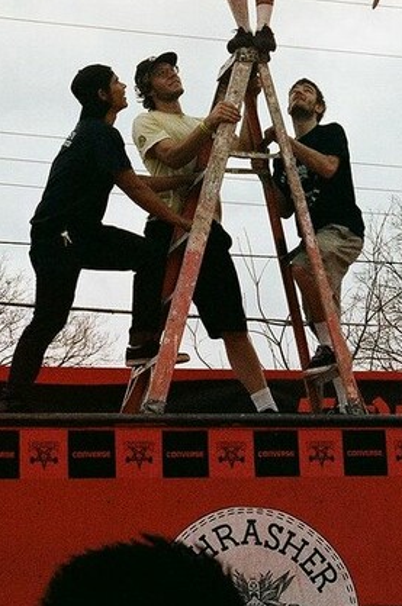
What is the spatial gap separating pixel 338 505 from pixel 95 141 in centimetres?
227

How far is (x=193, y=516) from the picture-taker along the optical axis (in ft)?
22.5

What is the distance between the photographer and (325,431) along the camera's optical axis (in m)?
7.08

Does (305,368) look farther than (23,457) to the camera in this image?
Yes

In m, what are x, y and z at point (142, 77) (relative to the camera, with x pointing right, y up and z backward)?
(-0.34, 1.30, -8.49)

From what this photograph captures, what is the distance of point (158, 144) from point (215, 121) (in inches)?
14.6

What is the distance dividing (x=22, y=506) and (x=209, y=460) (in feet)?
2.90

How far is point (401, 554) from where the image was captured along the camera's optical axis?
7024 millimetres

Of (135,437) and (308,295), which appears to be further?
(308,295)

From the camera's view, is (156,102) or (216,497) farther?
(156,102)

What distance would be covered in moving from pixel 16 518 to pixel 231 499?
3.25ft

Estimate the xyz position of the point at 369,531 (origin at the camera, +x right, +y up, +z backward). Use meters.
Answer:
(0.79, -1.07, -7.02)

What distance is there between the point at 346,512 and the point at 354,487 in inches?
5.0

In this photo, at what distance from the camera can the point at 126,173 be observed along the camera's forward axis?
7690 mm

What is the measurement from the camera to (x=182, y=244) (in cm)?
798

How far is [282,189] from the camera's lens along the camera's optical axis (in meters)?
8.51

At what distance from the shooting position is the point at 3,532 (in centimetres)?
661

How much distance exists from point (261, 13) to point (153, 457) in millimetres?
2830

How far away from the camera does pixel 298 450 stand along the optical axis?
7.04 m

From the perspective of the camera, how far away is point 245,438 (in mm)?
7005

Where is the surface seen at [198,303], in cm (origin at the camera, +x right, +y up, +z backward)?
(-2, 0, -812)
